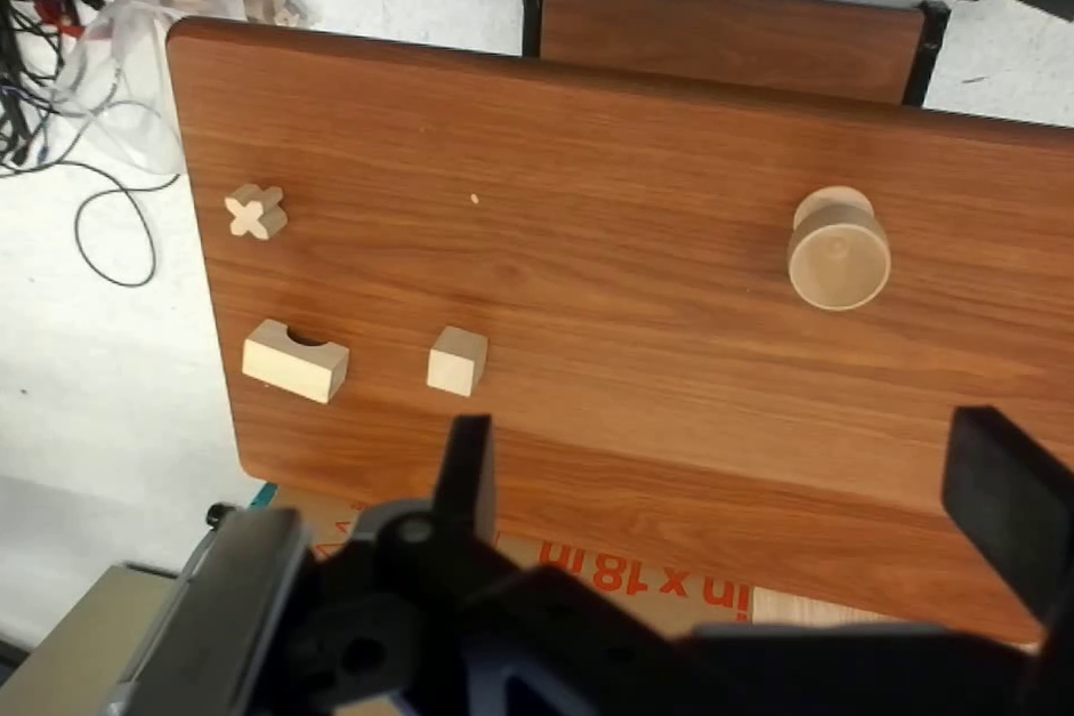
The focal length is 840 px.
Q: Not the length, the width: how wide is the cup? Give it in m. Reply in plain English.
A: Around 0.046 m, I'd say.
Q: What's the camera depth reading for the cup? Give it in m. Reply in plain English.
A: 0.404 m.
